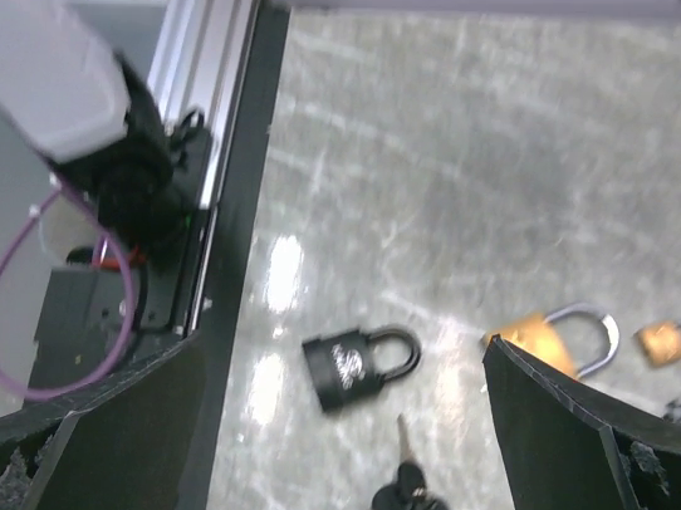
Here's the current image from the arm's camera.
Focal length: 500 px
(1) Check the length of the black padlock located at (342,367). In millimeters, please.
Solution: around 91 mm
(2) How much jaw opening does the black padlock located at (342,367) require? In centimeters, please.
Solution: My estimate is 5.1 cm.
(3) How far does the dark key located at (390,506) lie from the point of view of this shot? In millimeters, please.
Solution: The camera is 352 mm from the dark key located at (390,506).
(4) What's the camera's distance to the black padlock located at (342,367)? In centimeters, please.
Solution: The black padlock located at (342,367) sits about 37.0 cm away.
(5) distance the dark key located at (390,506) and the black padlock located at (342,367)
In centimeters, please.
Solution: approx 10.5 cm
